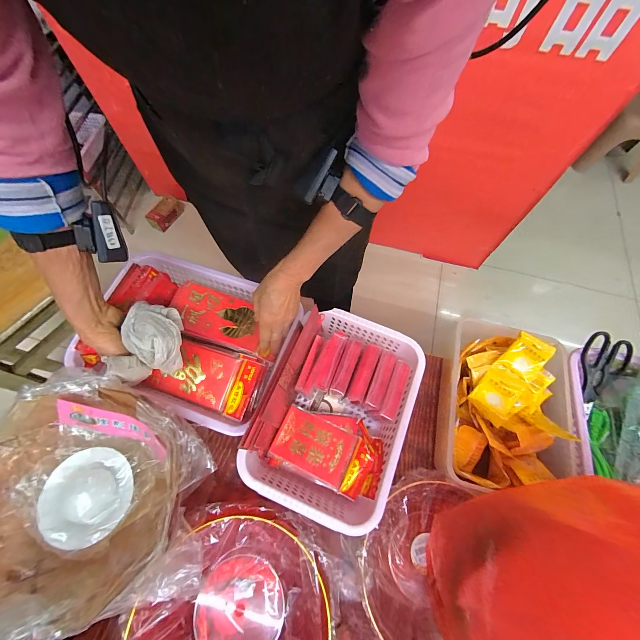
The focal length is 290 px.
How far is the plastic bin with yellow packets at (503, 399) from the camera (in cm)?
48.4
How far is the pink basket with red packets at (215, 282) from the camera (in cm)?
49.7
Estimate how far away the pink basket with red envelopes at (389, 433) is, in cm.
47.3
